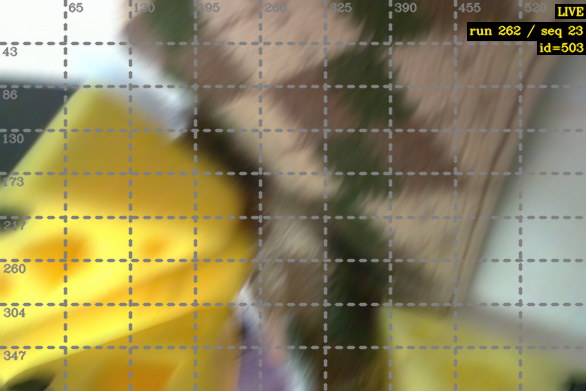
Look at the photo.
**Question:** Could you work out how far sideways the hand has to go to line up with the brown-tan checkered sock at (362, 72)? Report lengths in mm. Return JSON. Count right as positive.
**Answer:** {"right_mm": 9}

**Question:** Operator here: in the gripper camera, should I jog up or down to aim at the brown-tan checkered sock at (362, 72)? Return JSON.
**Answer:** {"result": "up"}

